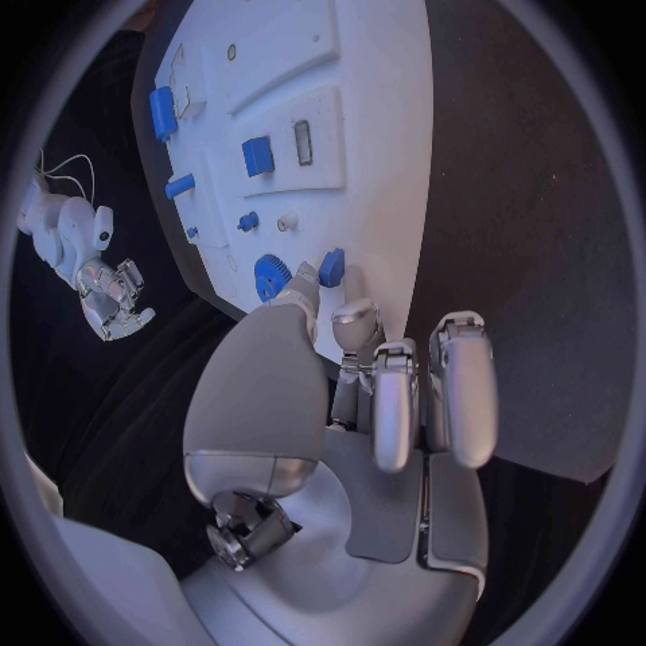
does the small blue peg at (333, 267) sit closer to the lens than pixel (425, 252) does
no
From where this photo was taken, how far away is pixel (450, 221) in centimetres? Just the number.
8.9
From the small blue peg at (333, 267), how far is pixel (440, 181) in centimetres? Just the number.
8.5
